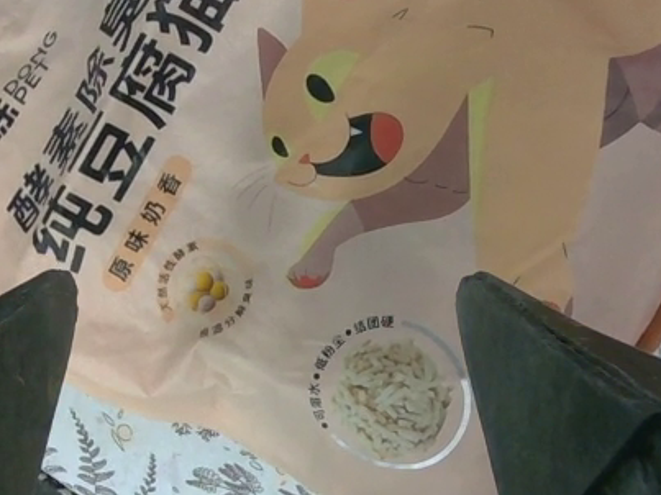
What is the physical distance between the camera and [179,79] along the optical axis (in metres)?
0.260

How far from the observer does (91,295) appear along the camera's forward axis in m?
0.261

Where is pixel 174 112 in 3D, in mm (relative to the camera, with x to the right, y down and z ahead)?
(-59, -51, 262)

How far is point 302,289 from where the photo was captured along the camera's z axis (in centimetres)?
24.4

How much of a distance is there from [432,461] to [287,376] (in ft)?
0.178

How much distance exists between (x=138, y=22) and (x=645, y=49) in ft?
0.561

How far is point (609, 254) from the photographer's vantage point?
223 mm

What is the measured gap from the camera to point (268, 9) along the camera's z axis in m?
0.253

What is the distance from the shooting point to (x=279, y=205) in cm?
25.0

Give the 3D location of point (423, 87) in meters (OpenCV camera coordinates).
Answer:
(0.030, -0.052, 0.231)

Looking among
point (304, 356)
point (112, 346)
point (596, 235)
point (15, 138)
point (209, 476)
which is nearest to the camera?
point (596, 235)

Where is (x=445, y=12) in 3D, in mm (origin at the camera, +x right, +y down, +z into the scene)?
(37, -76, 228)

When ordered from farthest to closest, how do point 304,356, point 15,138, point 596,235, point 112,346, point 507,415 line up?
point 15,138
point 112,346
point 304,356
point 596,235
point 507,415

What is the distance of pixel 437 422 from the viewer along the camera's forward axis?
9.28 inches

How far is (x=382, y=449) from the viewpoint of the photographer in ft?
0.794

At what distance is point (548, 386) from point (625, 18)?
14.9cm

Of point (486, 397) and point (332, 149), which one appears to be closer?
point (486, 397)

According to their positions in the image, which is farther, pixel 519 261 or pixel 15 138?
pixel 15 138

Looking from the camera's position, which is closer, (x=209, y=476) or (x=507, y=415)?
(x=507, y=415)

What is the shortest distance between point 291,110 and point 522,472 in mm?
163

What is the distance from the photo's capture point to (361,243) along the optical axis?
239 millimetres

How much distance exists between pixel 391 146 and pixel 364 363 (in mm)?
72

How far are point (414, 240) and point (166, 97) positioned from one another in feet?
0.351
